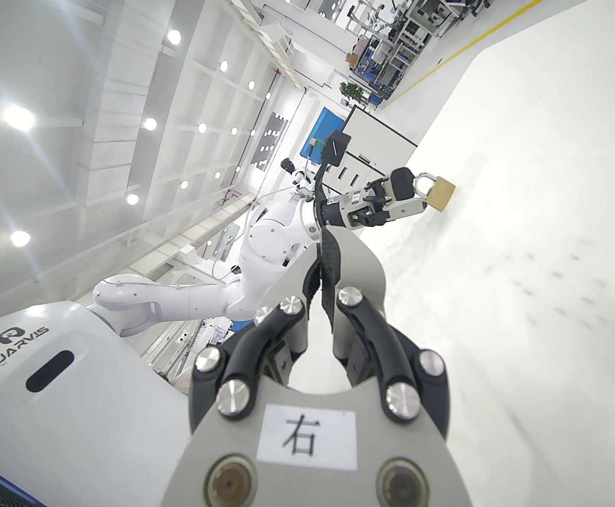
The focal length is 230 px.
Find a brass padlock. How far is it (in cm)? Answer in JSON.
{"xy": [438, 196], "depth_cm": 31.9}
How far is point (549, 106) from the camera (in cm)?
21.7
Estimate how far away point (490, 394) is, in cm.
14.9
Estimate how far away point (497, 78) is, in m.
0.343
